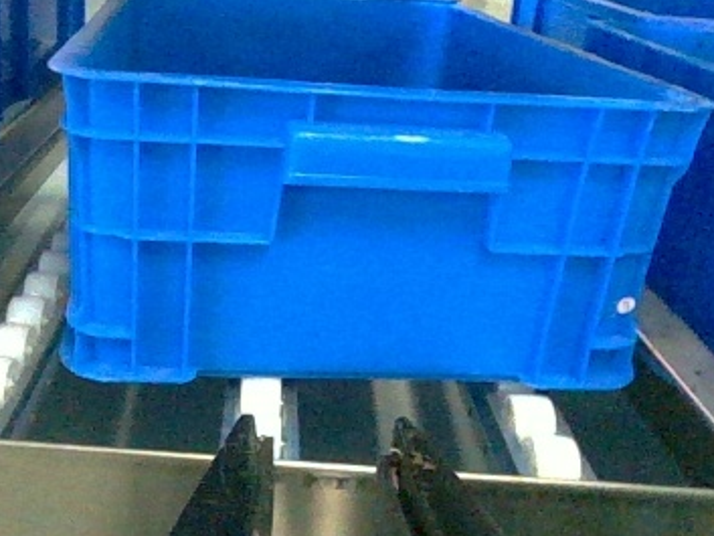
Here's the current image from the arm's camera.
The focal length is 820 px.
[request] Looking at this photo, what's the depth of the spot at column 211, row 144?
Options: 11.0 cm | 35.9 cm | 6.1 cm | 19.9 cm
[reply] 35.9 cm
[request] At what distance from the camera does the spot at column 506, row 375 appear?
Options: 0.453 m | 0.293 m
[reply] 0.453 m
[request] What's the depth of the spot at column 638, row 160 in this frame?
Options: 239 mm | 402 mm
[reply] 402 mm
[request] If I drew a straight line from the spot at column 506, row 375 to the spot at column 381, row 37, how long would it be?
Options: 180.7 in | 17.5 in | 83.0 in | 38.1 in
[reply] 17.5 in
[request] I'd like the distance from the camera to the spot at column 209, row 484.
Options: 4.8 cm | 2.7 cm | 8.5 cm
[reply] 8.5 cm
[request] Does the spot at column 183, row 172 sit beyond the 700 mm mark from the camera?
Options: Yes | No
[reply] No
